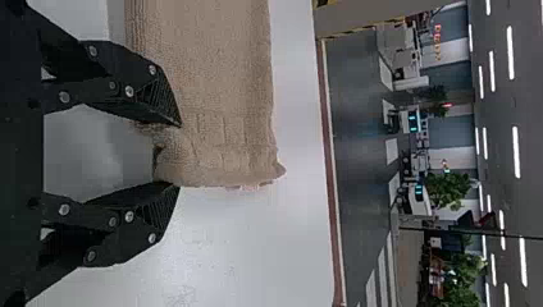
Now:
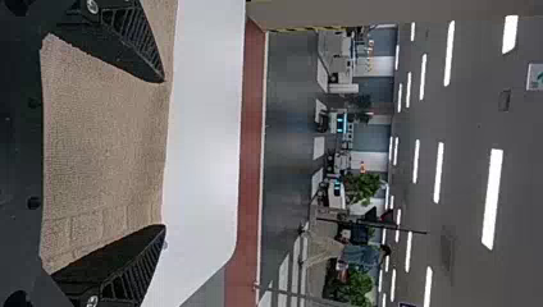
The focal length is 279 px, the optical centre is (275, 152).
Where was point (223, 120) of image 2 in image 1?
[303, 147]
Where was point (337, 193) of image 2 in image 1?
[419, 198]
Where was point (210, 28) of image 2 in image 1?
[277, 41]
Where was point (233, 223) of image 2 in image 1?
[327, 268]
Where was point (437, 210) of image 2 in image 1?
out of view
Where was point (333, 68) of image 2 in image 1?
[397, 64]
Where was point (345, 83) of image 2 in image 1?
[412, 78]
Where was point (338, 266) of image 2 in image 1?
[432, 279]
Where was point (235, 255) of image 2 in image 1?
hidden
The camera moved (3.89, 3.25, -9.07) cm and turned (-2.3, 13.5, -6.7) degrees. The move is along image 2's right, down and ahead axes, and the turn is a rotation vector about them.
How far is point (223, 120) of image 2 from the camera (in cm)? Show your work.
In image 1: (303, 147)
Lens distortion: small
With the camera's turn undone = (303, 147) rotated by (2.3, -13.5, 6.7) degrees = (238, 135)
Parallax in x = 238 - 223 = 15 px
Pixels from centre = 238 - 275 = -37 px
Depth = (focal length * move right - pixels from centre * move ahead) / parallax = (279 * 3.89 - (-37) * (-9.07)) / 15 = (1085.31 - 335.59) / 15 = 749.72 / 15 = 50.0 cm
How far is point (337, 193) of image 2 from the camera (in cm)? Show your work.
In image 1: (419, 198)
Lens distortion: small
With the camera's turn undone = (419, 198) rotated by (2.3, -13.5, 6.7) degrees = (338, 195)
Parallax in y = 195 - 193 = 2 px, too small to triangulate
Depth ~ 727.6 cm
